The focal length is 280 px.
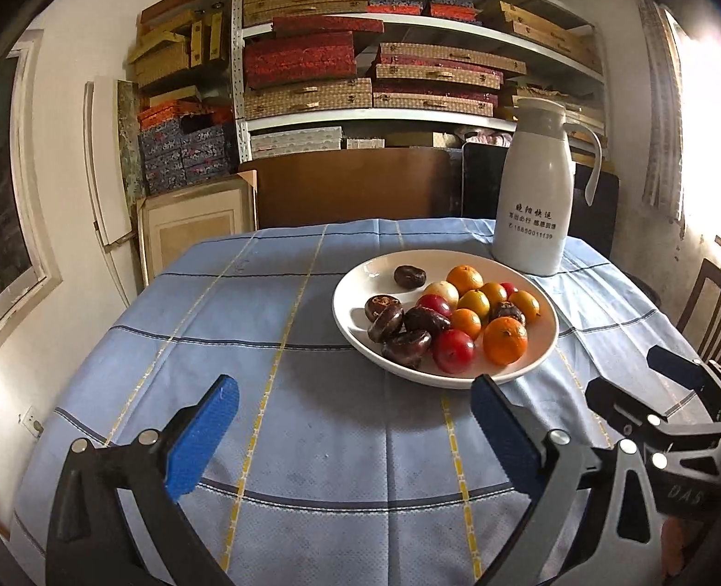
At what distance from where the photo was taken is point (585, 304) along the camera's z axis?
1.116 feet

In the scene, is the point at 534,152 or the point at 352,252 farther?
the point at 352,252

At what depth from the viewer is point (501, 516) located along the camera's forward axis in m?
0.130

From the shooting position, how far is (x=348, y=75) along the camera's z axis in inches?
34.28

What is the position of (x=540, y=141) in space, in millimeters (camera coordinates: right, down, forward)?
(286, -240, 335)

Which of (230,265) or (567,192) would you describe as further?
(230,265)

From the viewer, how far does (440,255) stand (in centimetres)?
40.9

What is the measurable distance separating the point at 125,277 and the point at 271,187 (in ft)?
2.820

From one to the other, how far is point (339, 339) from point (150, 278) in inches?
52.48

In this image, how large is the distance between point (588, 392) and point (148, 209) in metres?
1.543

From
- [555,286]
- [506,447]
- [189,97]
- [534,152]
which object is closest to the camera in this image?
[506,447]

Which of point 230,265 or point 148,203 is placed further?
point 148,203

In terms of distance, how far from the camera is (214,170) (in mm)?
1126

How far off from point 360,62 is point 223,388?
1.489m

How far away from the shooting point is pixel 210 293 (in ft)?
1.291

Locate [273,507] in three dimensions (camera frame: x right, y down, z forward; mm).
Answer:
(-59, 147, 147)

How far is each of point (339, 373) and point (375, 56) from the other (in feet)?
4.738

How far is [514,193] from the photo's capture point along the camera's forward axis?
0.392 metres

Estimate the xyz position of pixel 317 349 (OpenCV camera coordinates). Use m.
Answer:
(-0.045, 0.059, 0.290)

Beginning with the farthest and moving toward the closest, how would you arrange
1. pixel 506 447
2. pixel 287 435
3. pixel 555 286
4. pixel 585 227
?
pixel 585 227 > pixel 555 286 > pixel 287 435 > pixel 506 447

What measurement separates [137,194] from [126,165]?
17.9cm

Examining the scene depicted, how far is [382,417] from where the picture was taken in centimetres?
21.7

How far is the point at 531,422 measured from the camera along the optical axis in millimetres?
72
